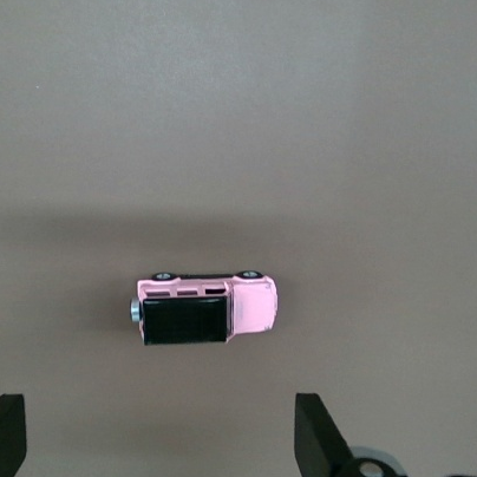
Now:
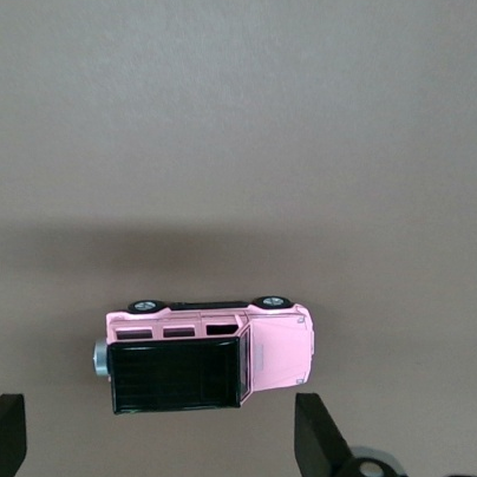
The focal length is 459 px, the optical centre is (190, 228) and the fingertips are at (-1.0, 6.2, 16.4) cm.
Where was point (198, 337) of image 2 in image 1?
[200, 295]
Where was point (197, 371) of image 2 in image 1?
[199, 318]
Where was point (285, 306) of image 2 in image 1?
[257, 277]
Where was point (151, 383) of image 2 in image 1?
[169, 325]
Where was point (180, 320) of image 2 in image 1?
[188, 285]
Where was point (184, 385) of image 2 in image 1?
[191, 327]
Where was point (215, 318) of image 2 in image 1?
[211, 284]
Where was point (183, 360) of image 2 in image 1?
[190, 311]
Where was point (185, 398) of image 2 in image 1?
[191, 335]
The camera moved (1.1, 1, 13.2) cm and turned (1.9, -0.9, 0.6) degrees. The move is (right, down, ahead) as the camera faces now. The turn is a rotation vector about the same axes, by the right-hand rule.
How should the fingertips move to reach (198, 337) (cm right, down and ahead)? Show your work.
Match in image 1: (200, 295)
Lens distortion: small
With the camera's turn undone = (200, 295) rotated by (-1.9, 0.9, -0.6) degrees = (208, 311)
Disparity in y = 311 - 337 = -26 px
Pixels from centre = 311 - 228 = 83 px
Depth = (focal length * move down - pixels from centre * move ahead) / disparity = (459 * 1 - 83 * 13.2) / (-26) = (459 - 1095.6) / (-26) = -636.6 / (-26) = 24.5 cm
Right of the camera = (x - centre x) * depth / focal length = (198 - 190) * 24.5 / 459 = 0.4 cm
Down from the camera = (y - centre y) * depth / focal length = (337 - 228) * 24.5 / 459 = 5.8 cm
From the fingertips = (right, down, depth) - fingertips = (0.4, 5.8, 24.5) - (-1.0, 6.2, 16.4) = (1.4, -0.4, 8.1) cm
Between the fingers? no
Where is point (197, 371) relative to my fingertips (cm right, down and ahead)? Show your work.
Match in image 1: (199, 318)
Lens distortion: small
With the camera's turn undone = (199, 318) rotated by (-1.9, 0.9, -0.6) degrees = (207, 334)
Disparity in y = 334 - 371 = -37 px
Pixels from centre = 334 - 228 = 106 px
Depth = (focal length * move down - pixels from centre * move ahead) / disparity = (459 * 1 - 106 * 13.2) / (-37) = (459 - 1399.2) / (-37) = -940.2 / (-37) = 25.4 cm
Right of the camera = (x - centre x) * depth / focal length = (197 - 190) * 25.4 / 459 = 0.4 cm
Down from the camera = (y - centre y) * depth / focal length = (371 - 228) * 25.4 / 459 = 7.9 cm
From the fingertips = (right, down, depth) - fingertips = (0.4, 7.9, 25.4) - (-1.0, 6.2, 16.4) = (1.4, 1.7, 9.0) cm
Between the fingers? no
